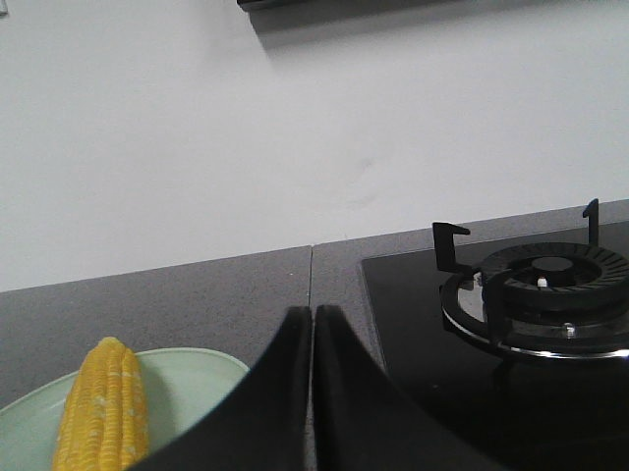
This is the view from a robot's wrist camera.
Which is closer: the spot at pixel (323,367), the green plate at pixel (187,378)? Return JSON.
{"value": "spot at pixel (323,367)"}
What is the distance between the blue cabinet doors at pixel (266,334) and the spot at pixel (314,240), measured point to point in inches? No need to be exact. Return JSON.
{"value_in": null}
